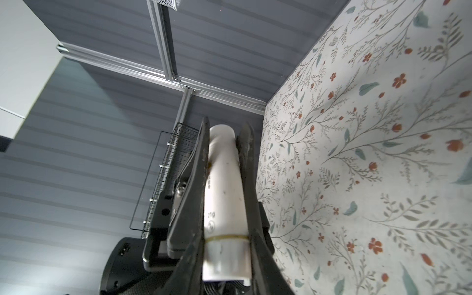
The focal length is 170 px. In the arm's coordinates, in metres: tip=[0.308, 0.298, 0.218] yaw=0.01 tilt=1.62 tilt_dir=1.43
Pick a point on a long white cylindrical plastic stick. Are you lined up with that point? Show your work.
Long white cylindrical plastic stick: pixel (224, 194)
Spot straight below the gripper: right of the image
Gap right in the image ≈ 0.023 m (measured parallel to the ground, though from here the point appears left of the landing spot)
Gap up in the image ≈ 0.005 m
Image right, in the arm's axes = (cos(yaw), sin(yaw)) = (cos(0.01), sin(0.01)) = (1.000, 0.010)
Image up, in the arm's axes = (-sin(yaw), cos(yaw)) = (-0.010, 1.000)
Move = gap right × image right + gap up × image up = 0.023 × (1.000, 0.010) + 0.005 × (-0.010, 1.000) = (0.023, 0.005) m
Target = tip + move = (0.308, 0.298) + (0.023, 0.005) = (0.331, 0.303) m
Distance to move = √(0.023² + 0.005²) = 0.024 m
Lined up (within 0.02 m)? 0.024 ≥ 0.02, so no
